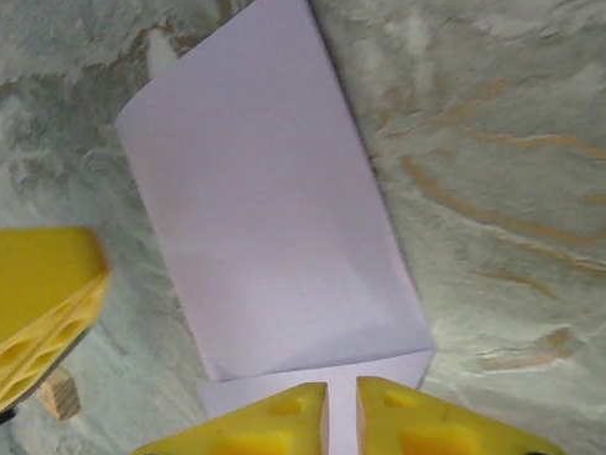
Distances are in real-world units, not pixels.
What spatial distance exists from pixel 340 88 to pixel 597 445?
96 millimetres

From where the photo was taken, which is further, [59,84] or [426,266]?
[59,84]

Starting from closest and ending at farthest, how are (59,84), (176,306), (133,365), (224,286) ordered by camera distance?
(224,286), (176,306), (59,84), (133,365)

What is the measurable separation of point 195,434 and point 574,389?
0.074 meters

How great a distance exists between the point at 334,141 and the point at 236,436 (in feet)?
0.251

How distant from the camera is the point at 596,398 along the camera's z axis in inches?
3.64

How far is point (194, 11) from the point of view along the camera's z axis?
6.03 inches

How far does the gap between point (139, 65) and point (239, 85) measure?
60mm

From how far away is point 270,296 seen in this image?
6.39 inches

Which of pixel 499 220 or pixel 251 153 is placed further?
pixel 251 153

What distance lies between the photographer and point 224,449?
7.3 cm

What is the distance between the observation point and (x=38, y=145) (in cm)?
28.7

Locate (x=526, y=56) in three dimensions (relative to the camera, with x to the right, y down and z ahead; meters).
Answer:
(0.041, -0.031, 0.086)

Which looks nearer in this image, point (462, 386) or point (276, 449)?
point (276, 449)

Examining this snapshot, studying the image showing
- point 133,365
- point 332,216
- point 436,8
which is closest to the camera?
point 436,8

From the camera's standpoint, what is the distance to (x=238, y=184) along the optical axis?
0.522 feet

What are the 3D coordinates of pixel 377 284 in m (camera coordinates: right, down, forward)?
(0.020, 0.015, 0.127)

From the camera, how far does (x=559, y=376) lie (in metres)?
0.097

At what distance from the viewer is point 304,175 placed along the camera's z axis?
136 mm

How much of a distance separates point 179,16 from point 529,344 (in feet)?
0.464

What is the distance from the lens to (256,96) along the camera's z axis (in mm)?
143

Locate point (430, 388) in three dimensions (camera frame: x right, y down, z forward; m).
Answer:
(0.032, 0.041, 0.122)

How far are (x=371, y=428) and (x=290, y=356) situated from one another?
9.3cm
